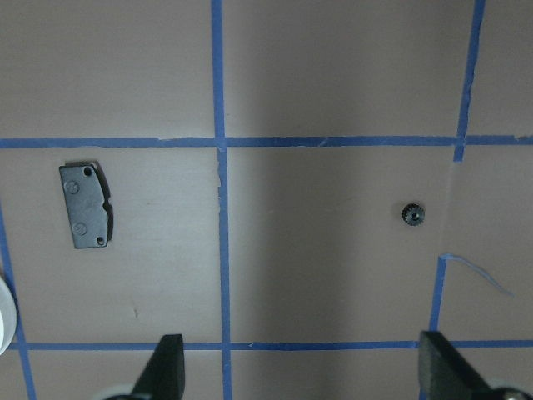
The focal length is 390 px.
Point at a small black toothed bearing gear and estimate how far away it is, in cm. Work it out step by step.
Position in the image: (413, 214)
Edges: (401, 214), (424, 214)
Size in pixels = 424 − 401 = 23 px
Physical size ≈ 2.3 cm
Distance = focal length × physical size ÷ size in pixels = 390 × 2.3 ÷ 23 = 39.0 cm
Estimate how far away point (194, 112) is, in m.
0.382
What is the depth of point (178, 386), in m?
0.138
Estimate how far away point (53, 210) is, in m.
0.409
